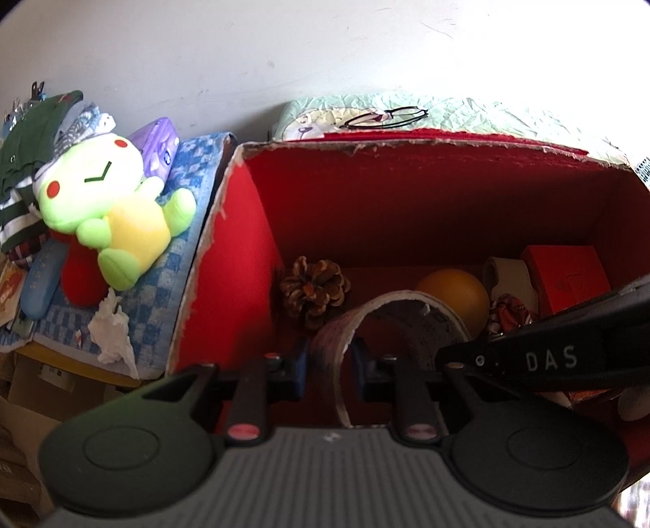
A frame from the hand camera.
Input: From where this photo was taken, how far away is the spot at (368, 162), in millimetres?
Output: About 168 mm.
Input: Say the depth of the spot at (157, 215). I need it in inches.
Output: Maybe 11.4 in.
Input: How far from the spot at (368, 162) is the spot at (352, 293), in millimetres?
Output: 113 mm or so.
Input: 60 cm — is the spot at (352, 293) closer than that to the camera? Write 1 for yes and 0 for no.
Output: 1
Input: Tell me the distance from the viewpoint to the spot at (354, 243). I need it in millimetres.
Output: The spot at (354, 243) sits about 233 mm away.
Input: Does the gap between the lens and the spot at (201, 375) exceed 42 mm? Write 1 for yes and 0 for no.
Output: 1
